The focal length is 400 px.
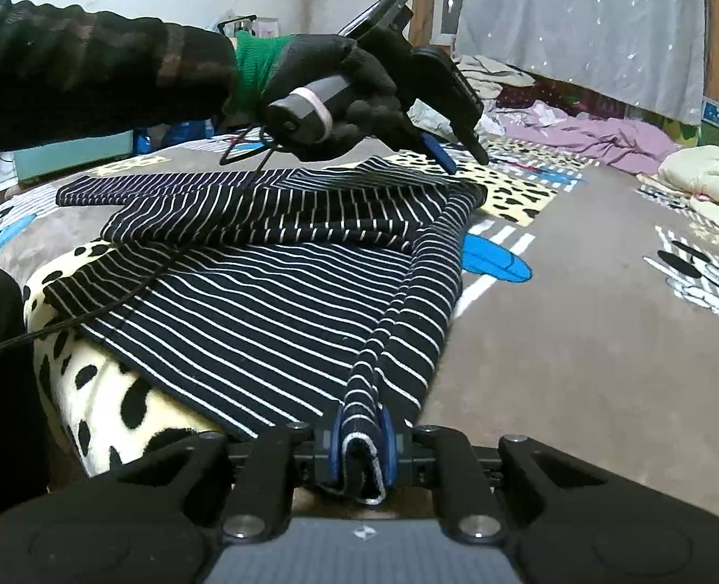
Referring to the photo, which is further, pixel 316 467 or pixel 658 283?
pixel 658 283

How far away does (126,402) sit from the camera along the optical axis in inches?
6.73

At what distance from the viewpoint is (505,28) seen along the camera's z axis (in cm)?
141.3

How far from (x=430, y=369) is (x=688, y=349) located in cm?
22.3

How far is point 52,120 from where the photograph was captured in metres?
0.20

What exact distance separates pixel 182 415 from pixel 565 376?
0.20 meters

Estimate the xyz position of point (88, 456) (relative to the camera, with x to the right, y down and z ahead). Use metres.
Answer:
(-0.137, 0.081, 0.156)

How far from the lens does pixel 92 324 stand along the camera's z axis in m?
0.21

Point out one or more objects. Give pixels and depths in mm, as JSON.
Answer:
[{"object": "bed", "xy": [581, 361], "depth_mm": 216}]

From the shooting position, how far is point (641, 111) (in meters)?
1.25

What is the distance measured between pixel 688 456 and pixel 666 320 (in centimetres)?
15.8

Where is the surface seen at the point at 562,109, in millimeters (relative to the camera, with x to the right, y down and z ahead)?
(856, -789, 1420)

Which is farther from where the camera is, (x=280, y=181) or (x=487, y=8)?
(x=487, y=8)

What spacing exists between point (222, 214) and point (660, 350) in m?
0.37

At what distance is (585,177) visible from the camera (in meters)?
0.78

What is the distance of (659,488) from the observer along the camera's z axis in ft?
0.43

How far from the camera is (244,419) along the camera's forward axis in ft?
0.53
